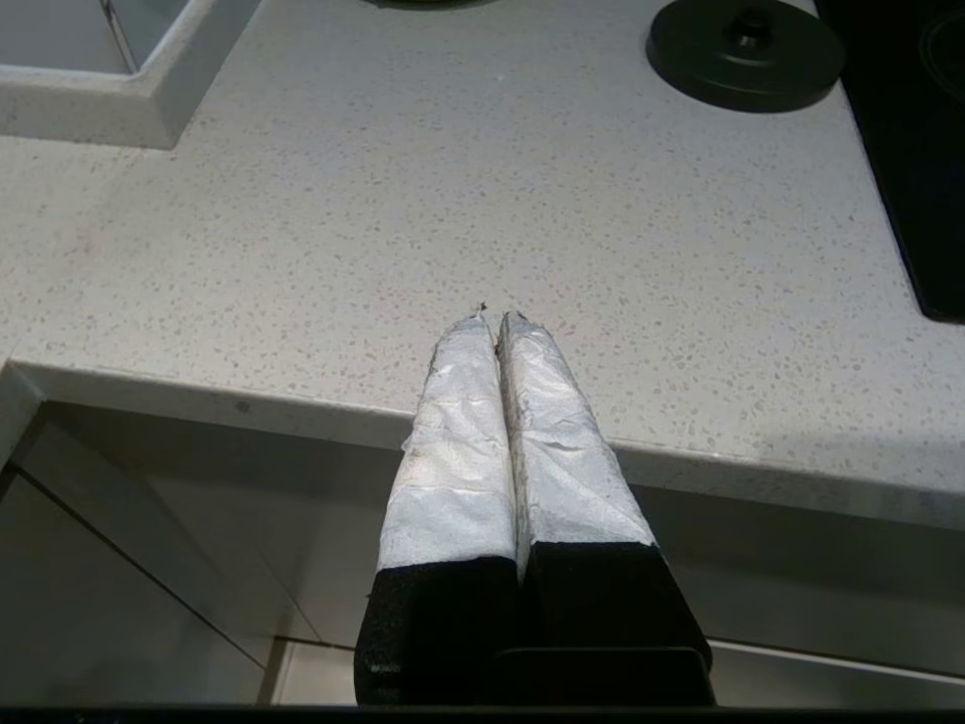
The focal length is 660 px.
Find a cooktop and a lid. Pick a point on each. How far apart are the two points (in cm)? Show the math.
Cooktop: at (960, 76), depth: about 47.7 cm
Lid: at (745, 53), depth: about 47.5 cm
Difference in the image plane: about 16.0 cm
Depth difference = 47.7 - 47.5 = 0.2 cm
Straight-line distance = sqrt(difference in the image plane^2 + depth difference^2) = sqrt(16.0^2 + 0.2^2) = 16.0 cm
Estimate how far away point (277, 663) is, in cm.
105.2
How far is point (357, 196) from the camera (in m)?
0.413
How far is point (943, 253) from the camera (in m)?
0.378
